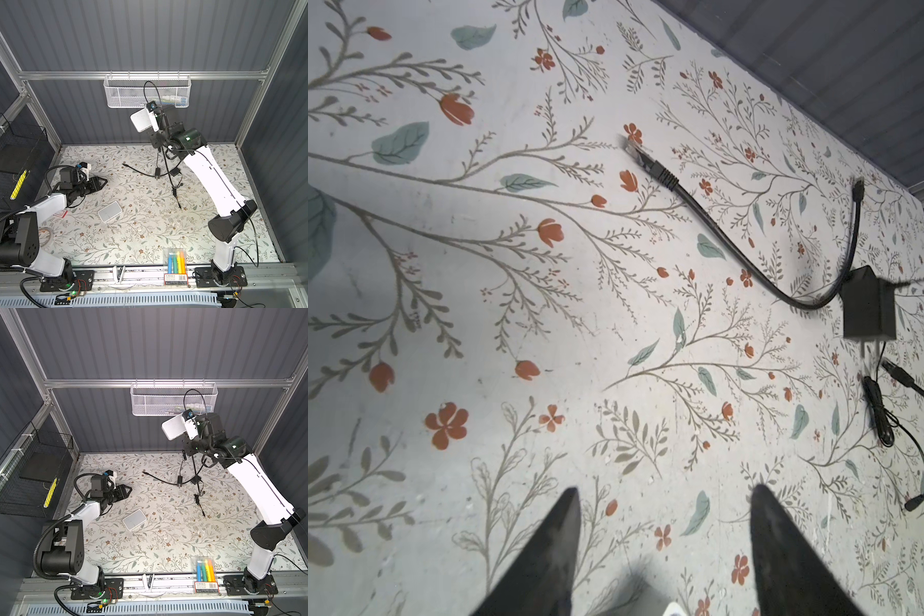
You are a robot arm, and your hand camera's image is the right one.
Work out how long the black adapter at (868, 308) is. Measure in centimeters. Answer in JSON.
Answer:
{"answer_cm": 8.5}
